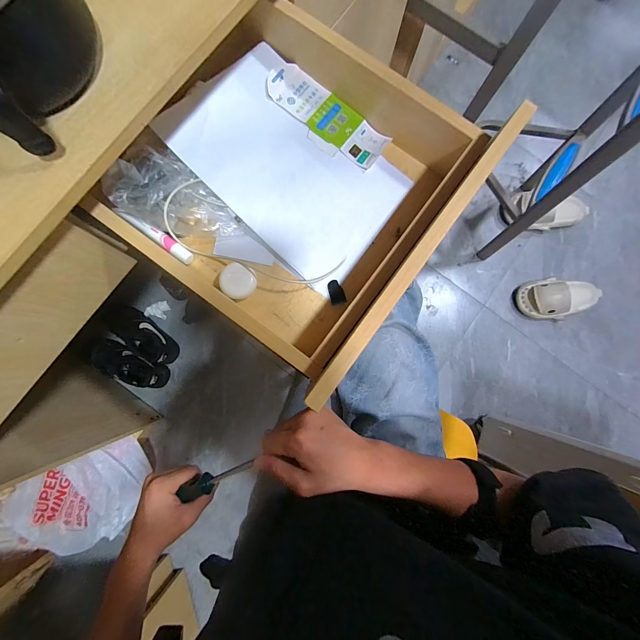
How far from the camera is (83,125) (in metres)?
0.28

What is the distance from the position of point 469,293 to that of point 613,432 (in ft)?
2.01

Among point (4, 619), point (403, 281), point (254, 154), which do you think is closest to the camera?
point (403, 281)

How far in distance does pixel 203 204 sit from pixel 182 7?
18.9 centimetres

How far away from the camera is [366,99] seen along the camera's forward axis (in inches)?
16.20

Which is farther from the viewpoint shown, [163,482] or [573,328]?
[573,328]

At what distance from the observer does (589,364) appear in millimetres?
994

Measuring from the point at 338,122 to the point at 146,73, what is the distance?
241 mm

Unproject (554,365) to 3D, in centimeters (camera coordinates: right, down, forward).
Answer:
(76.9, 15.0, 98.4)

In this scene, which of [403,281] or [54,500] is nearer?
[403,281]

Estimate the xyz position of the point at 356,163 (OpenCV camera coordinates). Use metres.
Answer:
(0.051, -0.221, 0.424)

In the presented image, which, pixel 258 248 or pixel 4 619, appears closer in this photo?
pixel 258 248

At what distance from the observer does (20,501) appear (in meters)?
0.79

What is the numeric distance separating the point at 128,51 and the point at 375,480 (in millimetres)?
484

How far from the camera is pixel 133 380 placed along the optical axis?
88.1 cm

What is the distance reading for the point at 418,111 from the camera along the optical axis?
0.38m

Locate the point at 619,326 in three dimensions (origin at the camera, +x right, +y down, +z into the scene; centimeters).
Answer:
(100.1, 2.1, 100.0)

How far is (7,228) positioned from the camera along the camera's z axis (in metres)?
0.27

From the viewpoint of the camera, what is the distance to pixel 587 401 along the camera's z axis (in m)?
0.98

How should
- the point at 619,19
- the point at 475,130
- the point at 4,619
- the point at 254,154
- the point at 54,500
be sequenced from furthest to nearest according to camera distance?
the point at 619,19
the point at 4,619
the point at 54,500
the point at 254,154
the point at 475,130

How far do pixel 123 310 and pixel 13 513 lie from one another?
591 millimetres

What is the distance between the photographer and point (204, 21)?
11.62 inches

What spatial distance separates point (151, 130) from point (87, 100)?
0.318 ft
